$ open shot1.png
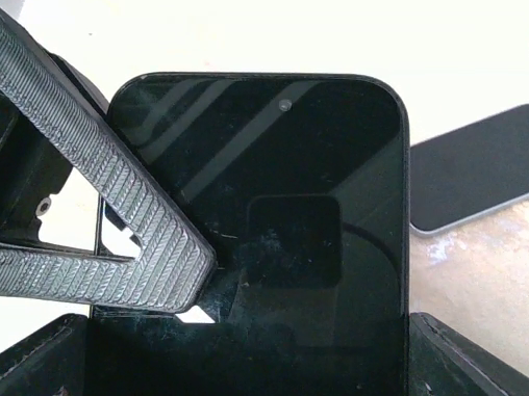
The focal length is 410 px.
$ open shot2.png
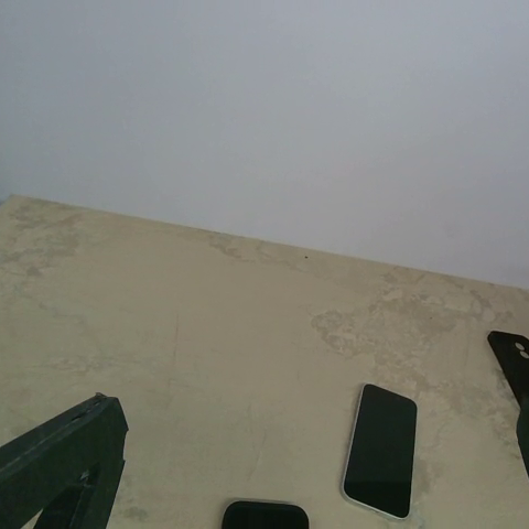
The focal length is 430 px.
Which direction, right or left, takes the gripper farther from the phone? Left
